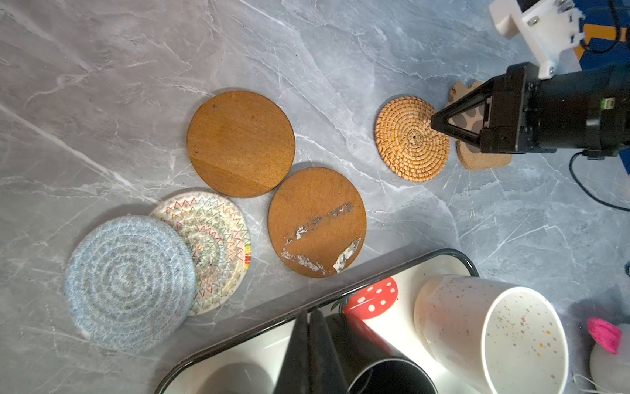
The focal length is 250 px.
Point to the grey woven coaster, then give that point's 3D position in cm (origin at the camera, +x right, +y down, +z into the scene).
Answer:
(129, 285), at (-16.3, 7.2, 21.9)

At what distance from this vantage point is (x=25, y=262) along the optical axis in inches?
8.19

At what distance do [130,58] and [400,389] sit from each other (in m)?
0.391

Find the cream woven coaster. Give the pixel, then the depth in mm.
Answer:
(219, 235), 246 mm

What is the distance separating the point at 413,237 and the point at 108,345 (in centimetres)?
32.0

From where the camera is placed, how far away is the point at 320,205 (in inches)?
10.64

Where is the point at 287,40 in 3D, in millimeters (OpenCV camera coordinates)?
(-34, -182, 297)

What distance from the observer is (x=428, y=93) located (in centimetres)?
34.2

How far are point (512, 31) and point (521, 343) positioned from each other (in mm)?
275

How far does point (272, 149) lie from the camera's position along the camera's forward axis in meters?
0.264

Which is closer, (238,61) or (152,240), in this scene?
(152,240)

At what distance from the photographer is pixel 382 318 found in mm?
281

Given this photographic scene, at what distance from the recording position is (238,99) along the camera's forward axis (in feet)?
0.857

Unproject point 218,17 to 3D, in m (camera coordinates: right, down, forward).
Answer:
(-0.113, -0.197, 0.279)

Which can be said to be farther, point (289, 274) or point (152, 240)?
point (289, 274)

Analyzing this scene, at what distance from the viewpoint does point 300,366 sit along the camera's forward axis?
0.228 ft

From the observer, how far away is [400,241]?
0.990 feet

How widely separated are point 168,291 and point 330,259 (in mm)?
154

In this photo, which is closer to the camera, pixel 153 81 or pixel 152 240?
pixel 152 240
